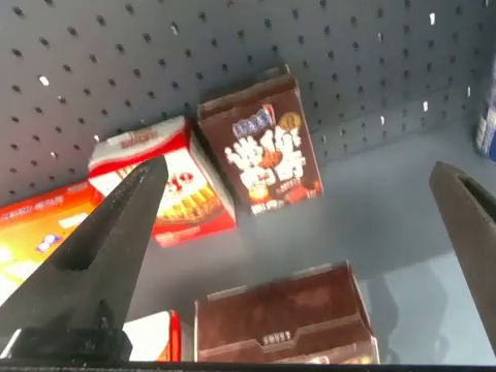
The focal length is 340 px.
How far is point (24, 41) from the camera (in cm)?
26.2
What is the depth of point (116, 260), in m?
0.085
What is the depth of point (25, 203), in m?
0.379
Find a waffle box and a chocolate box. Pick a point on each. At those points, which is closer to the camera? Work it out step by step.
Waffle box: pixel (196, 210), depth ≈ 36.4 cm
Chocolate box: pixel (290, 320), depth ≈ 15.6 cm
Depths: 15.6 < 36.4
Answer: chocolate box
